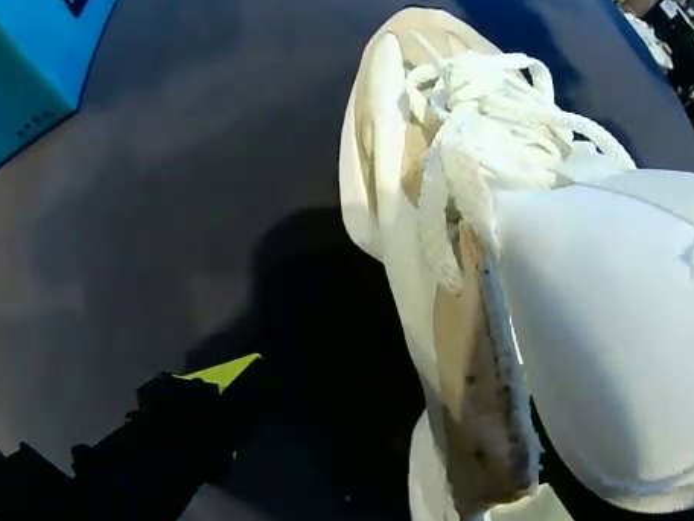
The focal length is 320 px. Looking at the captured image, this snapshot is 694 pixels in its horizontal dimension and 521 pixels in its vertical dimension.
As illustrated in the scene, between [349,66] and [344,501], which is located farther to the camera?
[349,66]

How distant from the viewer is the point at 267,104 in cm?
17.0

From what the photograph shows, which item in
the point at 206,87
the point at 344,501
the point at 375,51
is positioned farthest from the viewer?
the point at 206,87

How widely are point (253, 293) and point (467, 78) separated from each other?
13.1 centimetres

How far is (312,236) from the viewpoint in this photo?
0.16 metres

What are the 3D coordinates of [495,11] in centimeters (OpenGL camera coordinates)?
(12.3, 21.4, -19.3)

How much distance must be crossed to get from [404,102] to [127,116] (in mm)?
194

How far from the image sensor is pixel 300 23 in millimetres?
181

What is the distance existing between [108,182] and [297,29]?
0.16m

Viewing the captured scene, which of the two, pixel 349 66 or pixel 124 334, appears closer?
pixel 124 334

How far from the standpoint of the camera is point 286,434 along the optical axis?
145mm

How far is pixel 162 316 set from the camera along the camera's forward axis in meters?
0.15

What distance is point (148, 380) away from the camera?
14.5cm

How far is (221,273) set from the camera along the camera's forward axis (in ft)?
0.51

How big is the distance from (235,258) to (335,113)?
9.7cm

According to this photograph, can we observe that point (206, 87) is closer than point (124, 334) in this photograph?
No

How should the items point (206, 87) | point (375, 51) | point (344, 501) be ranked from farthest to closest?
point (206, 87) > point (344, 501) > point (375, 51)

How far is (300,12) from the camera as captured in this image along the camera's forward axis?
183 millimetres

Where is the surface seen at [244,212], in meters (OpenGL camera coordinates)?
(-0.054, 0.024, -0.160)

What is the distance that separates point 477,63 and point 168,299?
0.17 meters

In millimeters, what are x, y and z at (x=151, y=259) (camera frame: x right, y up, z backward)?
(-109, -1, -155)

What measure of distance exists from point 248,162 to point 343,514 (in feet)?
0.66

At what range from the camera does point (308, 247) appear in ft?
0.52
